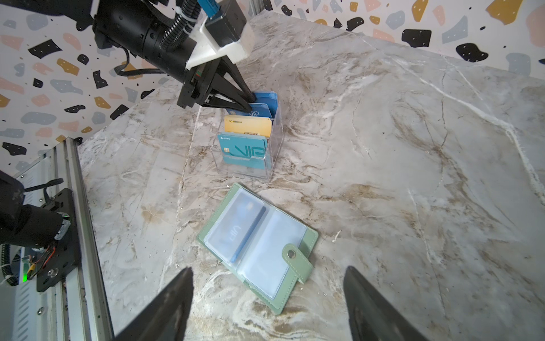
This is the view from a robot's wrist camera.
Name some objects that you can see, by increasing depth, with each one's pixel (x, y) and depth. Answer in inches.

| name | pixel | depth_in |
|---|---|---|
| green card wallet | [268, 249] | 10.3 |
| clear acrylic card holder | [260, 166] | 12.8 |

